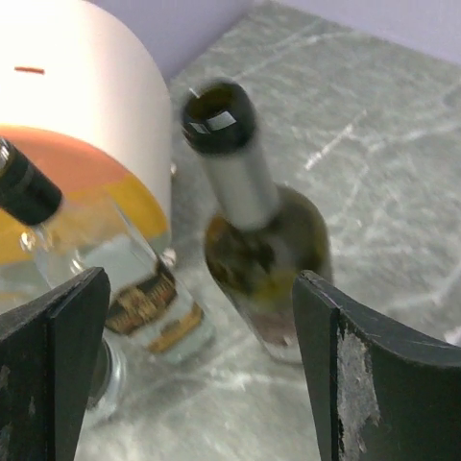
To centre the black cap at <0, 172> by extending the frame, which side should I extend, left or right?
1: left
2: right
1: left
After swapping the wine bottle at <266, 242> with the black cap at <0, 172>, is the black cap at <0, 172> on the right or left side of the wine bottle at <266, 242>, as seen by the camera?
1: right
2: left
1: right
